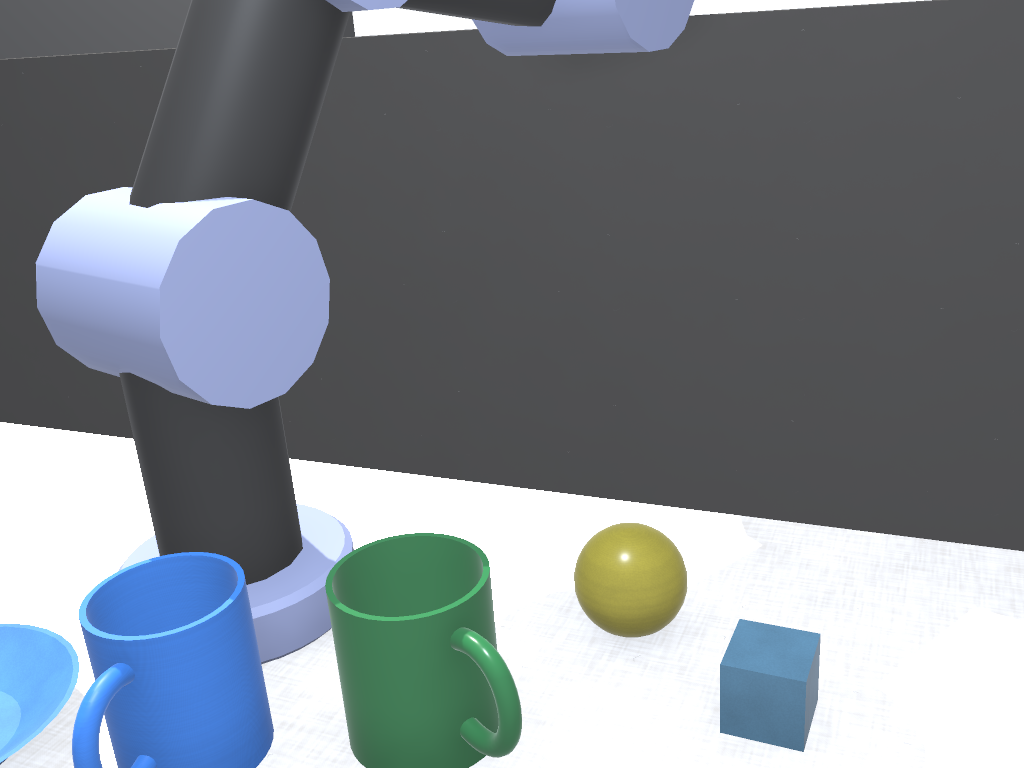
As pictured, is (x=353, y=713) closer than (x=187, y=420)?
Yes

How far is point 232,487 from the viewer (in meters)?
0.53

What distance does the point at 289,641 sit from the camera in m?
0.55

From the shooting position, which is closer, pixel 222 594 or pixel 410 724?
pixel 410 724

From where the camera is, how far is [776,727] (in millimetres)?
456

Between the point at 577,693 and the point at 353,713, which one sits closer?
the point at 353,713

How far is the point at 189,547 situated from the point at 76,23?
209.1 cm

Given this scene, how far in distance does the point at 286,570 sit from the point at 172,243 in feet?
0.65

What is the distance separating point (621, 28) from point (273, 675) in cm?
41.3

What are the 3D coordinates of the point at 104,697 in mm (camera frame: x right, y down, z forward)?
(-164, 126, 411)

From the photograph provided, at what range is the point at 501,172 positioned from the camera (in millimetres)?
781

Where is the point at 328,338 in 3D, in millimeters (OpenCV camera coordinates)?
(-162, -40, 902)

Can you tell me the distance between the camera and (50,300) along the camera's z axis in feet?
1.71

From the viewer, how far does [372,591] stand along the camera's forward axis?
0.49 metres

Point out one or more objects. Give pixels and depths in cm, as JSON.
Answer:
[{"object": "block", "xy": [769, 684], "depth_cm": 44.9}, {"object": "ball", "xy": [630, 580], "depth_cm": 51.2}]

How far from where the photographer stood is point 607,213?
76.0 centimetres

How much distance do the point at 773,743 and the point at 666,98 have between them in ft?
1.45

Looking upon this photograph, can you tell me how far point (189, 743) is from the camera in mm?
444
